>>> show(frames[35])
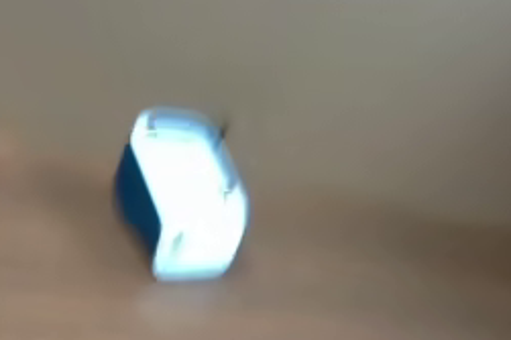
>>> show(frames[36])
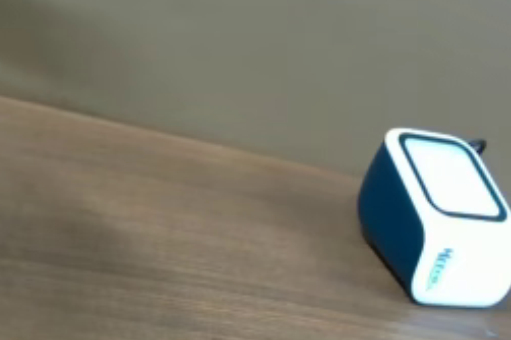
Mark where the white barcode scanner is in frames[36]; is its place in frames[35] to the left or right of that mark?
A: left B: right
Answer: A
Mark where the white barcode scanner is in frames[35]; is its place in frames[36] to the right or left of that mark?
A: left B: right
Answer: B
